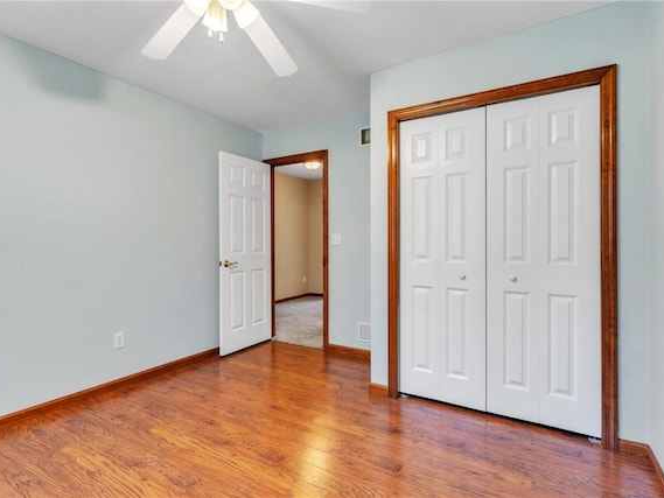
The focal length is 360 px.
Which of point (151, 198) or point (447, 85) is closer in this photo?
point (447, 85)

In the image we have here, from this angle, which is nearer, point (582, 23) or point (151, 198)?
point (582, 23)

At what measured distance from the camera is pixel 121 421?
2.17m

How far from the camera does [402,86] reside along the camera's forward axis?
251 centimetres

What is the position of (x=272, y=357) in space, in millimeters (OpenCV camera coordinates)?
(-580, 1053, 3448)

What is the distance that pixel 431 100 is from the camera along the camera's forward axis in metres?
2.40

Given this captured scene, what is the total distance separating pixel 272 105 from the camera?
10.6 feet

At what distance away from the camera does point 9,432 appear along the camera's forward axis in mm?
2025

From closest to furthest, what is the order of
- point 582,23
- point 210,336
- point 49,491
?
point 49,491, point 582,23, point 210,336

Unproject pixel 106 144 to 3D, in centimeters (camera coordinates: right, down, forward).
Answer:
(-168, -78, 262)

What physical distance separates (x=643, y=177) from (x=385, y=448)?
1919 millimetres

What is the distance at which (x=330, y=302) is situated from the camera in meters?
3.70

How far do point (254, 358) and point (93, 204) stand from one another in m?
1.89

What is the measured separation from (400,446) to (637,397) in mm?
1238

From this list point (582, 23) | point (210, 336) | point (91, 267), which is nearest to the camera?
point (582, 23)

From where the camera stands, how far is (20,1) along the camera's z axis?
71.0 inches

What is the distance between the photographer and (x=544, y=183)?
6.83ft

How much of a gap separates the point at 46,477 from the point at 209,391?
1077 mm

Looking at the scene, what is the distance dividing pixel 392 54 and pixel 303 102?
104 cm

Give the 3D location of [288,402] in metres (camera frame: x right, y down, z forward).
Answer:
(-0.30, 1.06, 2.44)

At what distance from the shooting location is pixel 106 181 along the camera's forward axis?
263 centimetres

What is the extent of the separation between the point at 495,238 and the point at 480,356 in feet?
2.47

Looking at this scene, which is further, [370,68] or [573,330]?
[370,68]
